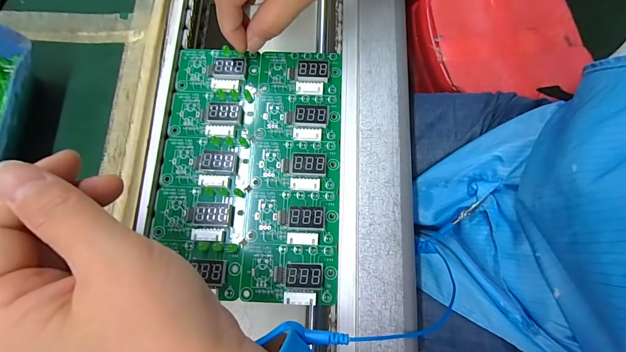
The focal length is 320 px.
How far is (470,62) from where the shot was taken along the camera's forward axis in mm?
590

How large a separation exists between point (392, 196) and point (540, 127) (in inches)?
9.15

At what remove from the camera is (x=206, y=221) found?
206 millimetres

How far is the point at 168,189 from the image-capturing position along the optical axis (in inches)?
8.65

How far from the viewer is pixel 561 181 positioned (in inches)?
8.10

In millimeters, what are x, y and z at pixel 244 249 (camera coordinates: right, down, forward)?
(-45, 48, 208)

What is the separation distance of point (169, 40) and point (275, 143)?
0.390 feet

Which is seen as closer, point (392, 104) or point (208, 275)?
point (208, 275)

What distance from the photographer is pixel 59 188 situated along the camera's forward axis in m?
0.12

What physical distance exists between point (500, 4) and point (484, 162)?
44.4 cm

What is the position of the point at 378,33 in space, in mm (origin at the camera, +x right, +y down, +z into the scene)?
(50, -108, 239)

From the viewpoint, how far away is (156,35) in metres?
0.24

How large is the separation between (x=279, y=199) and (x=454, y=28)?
0.57 metres

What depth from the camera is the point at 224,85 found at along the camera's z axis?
23.4cm

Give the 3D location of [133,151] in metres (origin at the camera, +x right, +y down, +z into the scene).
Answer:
(-0.121, -0.017, 0.212)

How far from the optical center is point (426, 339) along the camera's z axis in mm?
336

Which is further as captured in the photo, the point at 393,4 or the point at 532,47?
the point at 532,47

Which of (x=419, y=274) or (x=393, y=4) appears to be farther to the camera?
(x=419, y=274)

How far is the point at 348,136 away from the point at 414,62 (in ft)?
1.73

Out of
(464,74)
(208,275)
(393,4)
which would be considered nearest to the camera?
(208,275)

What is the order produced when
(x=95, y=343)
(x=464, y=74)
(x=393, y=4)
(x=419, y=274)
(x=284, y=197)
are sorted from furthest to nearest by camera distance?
(x=464, y=74) > (x=419, y=274) > (x=393, y=4) > (x=284, y=197) > (x=95, y=343)

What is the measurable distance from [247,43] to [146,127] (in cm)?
9.3

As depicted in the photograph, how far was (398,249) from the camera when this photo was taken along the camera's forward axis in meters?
0.20
